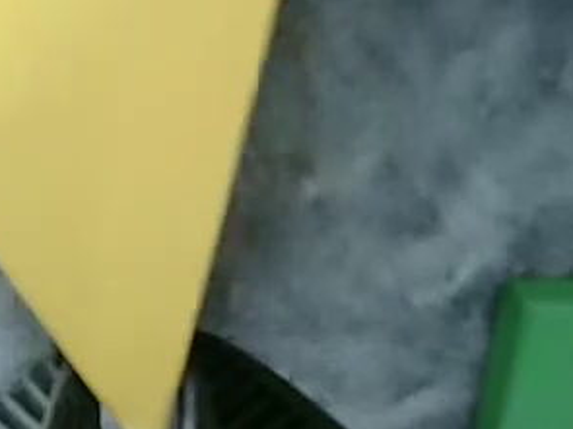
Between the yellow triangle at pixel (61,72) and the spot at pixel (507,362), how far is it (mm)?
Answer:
Around 65mm.
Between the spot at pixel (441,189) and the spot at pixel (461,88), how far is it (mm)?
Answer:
Around 13mm.
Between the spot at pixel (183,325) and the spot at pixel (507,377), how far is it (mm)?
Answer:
Around 41mm.
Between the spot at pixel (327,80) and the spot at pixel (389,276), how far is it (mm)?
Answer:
Around 27mm.
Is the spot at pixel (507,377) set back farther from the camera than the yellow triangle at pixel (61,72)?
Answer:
Yes.
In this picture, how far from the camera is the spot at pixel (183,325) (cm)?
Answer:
Around 10cm.
